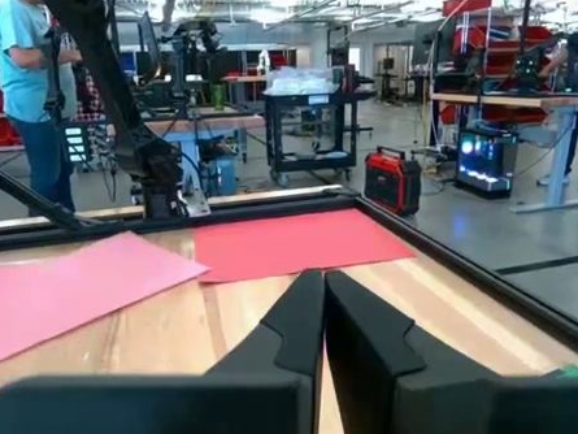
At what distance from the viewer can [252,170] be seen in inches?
147.10

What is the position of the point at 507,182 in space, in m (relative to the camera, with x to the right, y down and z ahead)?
(1.813, -0.286, 3.487)

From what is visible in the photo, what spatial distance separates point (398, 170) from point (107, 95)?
280.6 centimetres

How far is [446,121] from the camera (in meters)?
4.176

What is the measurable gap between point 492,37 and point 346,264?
3891mm

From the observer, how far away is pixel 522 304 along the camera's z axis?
436 mm

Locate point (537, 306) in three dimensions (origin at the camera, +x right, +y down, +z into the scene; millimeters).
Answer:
(250, 90, 422)

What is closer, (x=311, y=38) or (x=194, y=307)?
(x=194, y=307)

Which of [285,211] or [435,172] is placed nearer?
[285,211]

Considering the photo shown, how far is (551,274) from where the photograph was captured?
2.271m

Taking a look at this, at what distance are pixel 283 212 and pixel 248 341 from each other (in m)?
0.732

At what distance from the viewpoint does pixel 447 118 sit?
13.672ft

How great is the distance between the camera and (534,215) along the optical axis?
10.262 ft

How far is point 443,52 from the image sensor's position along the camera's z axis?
3.932 m

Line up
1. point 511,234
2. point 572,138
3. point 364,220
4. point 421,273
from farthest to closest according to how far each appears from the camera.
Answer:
point 572,138
point 511,234
point 364,220
point 421,273

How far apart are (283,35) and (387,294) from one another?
4.466 m

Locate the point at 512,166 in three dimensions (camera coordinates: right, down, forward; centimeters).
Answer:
(187.0, -41.9, 351.3)

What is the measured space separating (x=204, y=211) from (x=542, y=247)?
2.506m

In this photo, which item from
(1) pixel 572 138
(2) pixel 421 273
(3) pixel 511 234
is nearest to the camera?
(2) pixel 421 273

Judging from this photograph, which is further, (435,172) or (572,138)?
(435,172)

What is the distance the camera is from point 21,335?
44.8cm

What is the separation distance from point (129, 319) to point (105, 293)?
0.260 ft

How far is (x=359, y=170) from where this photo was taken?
12.405 ft
